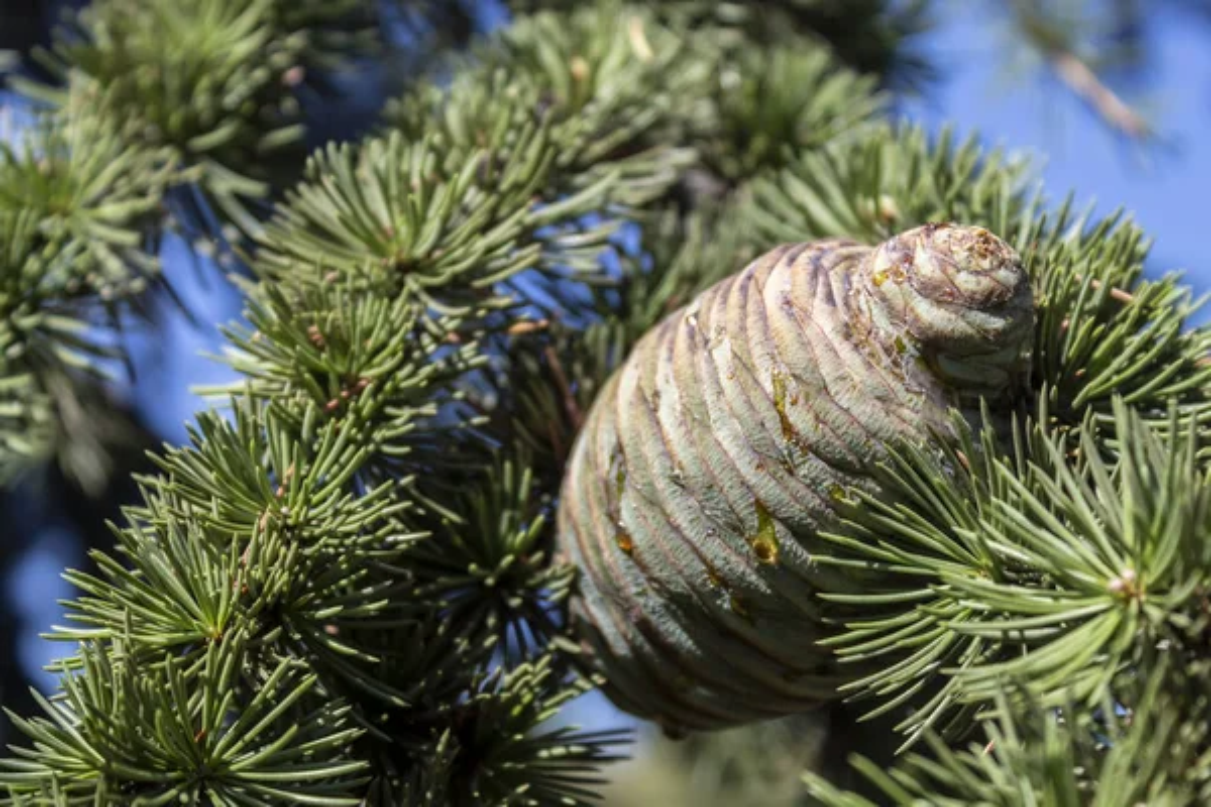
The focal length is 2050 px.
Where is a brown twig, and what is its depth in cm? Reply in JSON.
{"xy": [564, 388], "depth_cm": 33.4}
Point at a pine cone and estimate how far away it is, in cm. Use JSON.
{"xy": [769, 458], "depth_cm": 28.0}
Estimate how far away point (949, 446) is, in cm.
27.5
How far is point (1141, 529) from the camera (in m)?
0.247
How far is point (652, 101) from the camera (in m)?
0.381
